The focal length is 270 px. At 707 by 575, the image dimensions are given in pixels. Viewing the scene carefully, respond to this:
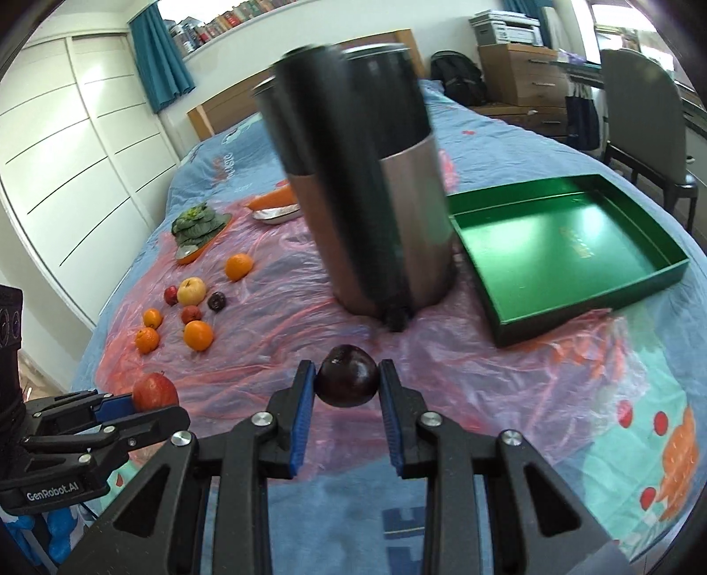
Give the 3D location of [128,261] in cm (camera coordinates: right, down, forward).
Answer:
(-112.3, -18.3, 106.6)

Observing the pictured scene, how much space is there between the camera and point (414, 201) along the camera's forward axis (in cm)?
18.9

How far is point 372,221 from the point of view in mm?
129

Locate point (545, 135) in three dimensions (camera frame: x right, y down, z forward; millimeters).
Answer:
(1273, -1029, 1141)

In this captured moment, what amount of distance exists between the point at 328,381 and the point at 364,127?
11.1 centimetres

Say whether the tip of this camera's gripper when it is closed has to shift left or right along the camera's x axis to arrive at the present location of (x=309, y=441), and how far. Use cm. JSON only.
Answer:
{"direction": "left", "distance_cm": 3.0}

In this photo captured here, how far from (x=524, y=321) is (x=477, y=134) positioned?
2.101 feet

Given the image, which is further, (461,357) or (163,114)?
(163,114)

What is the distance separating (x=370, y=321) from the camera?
266 mm

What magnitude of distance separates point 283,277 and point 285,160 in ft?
0.622

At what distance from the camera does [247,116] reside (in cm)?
141.1

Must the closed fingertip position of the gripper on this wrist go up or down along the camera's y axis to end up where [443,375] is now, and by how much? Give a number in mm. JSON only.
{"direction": "down", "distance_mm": 22}

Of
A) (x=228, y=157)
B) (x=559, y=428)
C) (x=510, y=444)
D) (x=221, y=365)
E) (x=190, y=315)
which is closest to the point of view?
(x=510, y=444)

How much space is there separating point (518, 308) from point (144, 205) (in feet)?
5.791

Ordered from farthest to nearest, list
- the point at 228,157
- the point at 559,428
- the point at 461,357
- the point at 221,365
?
the point at 228,157 → the point at 221,365 → the point at 461,357 → the point at 559,428

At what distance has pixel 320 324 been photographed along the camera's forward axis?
281mm

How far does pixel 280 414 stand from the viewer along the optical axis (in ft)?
0.268

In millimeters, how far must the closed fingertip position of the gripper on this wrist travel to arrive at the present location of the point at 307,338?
147

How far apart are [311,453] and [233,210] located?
0.593 m

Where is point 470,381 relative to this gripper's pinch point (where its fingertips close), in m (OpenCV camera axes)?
(0.087, 0.023, 0.042)

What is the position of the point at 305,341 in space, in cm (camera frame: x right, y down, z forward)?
(-4.1, 4.5, 26.8)

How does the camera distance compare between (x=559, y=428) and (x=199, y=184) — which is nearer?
(x=559, y=428)

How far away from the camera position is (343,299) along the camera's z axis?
0.286 m

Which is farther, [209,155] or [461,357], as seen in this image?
[209,155]

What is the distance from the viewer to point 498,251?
0.272 m

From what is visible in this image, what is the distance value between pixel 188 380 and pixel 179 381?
0.064 feet

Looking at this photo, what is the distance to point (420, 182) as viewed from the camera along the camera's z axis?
0.604 feet
